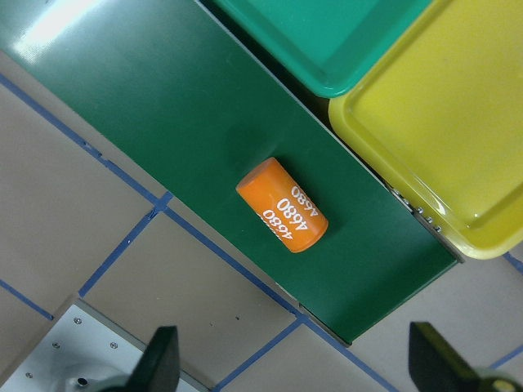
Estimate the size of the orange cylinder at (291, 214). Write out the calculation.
Physical span: about 8.6 cm
Opposite edges: (252, 170), (315, 242)
Apparent span = sqrt((315 - 252)^2 + (242 - 170)^2) = 96 px
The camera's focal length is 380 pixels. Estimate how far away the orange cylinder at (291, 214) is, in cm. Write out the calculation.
Distance = focal length * physical span / apparent span = 380 * 8.6 / 96 = 34.0 cm
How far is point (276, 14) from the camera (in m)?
0.371
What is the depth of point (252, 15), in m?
0.361
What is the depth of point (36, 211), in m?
0.473
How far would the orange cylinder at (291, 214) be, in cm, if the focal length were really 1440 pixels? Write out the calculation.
Distance = focal length * physical span / apparent span = 1440 * 8.6 / 96 = 129.0 cm
